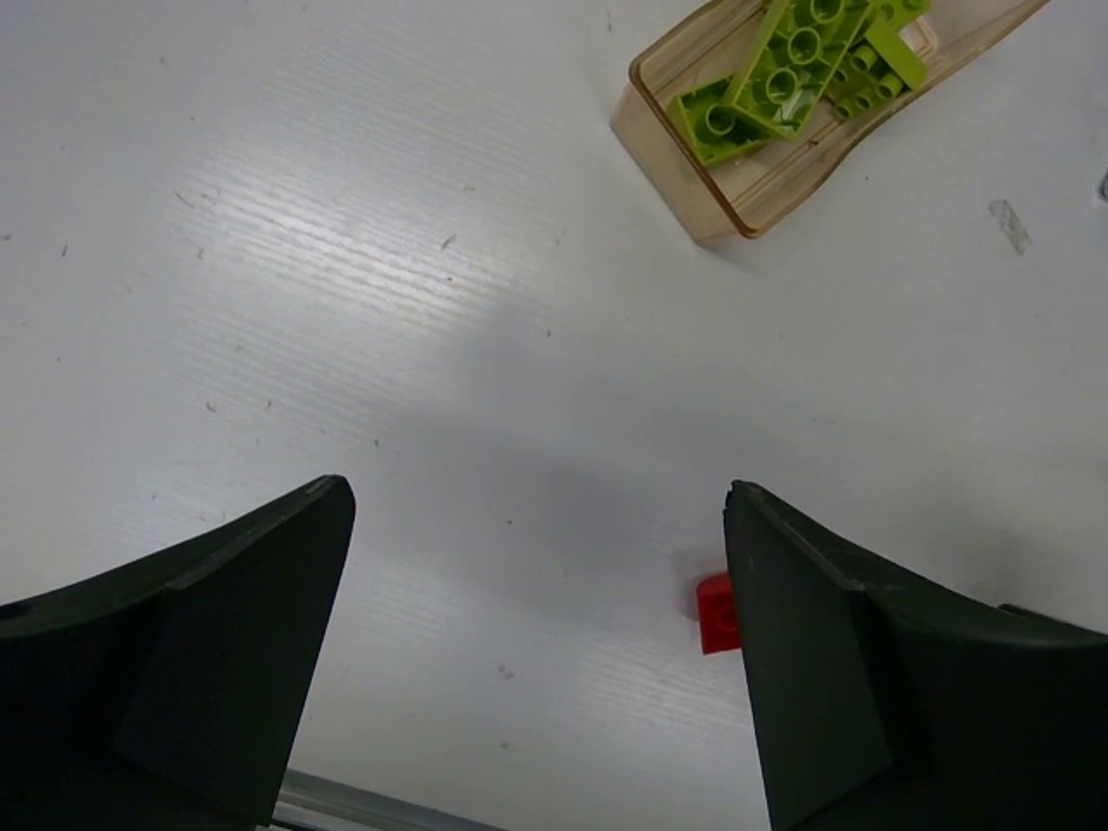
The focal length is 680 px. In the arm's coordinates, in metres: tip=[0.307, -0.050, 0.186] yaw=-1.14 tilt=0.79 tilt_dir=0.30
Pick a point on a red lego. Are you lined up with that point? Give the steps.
Red lego: pixel (715, 611)
Where the gripper would land, going straight down: (495, 419)
Error right in the picture: about 0.103 m
Error up in the picture: about -0.091 m
Picture right, in the arm's axes = (cos(yaw), sin(yaw)) = (cos(-1.14), sin(-1.14)) = (0.418, -0.909)
Picture up, in the arm's axes = (-sin(yaw), cos(yaw)) = (0.909, 0.418)
Move = error right * picture right + error up * picture up = 0.103 * (0.418, -0.909) + (-0.091) * (0.909, 0.418) = (-0.040, -0.132) m
Target = tip + move = (0.307, -0.050) + (-0.040, -0.132) = (0.267, -0.182) m
Length of the move = sqrt((-0.040)^2 + (-0.132)^2) = 0.138 m
Lined up (within 0.02 m)? 0.138 >= 0.02, so no
